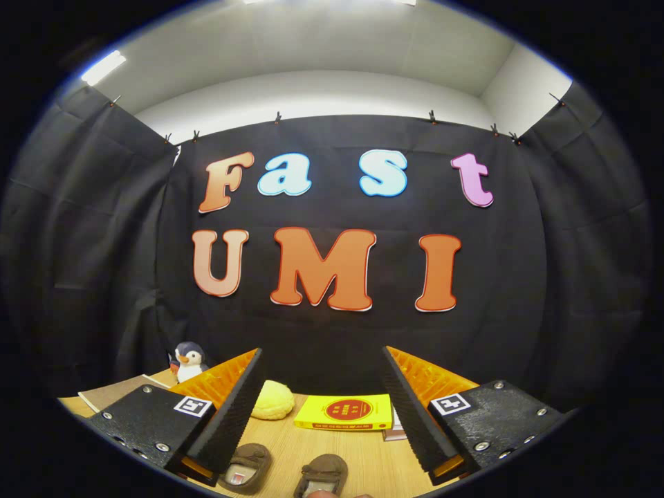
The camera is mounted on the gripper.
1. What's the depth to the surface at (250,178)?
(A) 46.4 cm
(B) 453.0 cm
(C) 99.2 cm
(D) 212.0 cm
(C)
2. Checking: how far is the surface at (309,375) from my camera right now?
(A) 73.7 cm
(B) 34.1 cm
(A)
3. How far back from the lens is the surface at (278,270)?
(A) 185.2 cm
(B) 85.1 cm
(B)
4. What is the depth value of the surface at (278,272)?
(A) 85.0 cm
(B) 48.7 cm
(A)
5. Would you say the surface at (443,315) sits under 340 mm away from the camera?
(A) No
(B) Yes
(A)
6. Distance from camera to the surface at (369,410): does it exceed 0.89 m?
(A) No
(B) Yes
(A)
